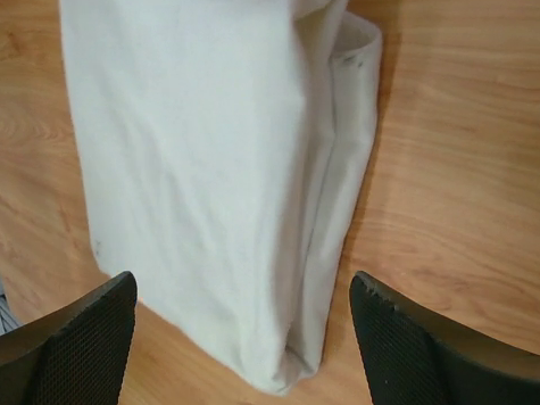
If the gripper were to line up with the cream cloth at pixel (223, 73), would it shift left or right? From what I can see, left.
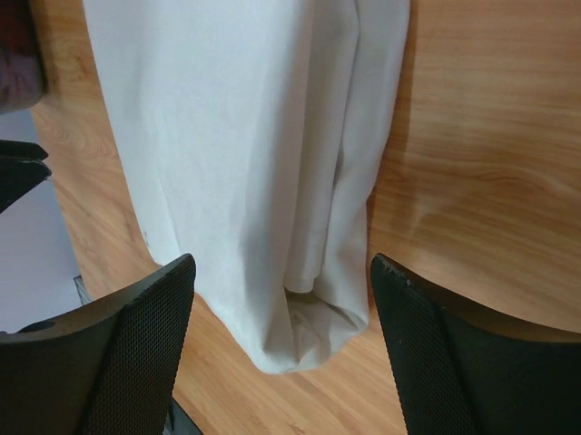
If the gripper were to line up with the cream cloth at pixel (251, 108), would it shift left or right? From what I can see, left.
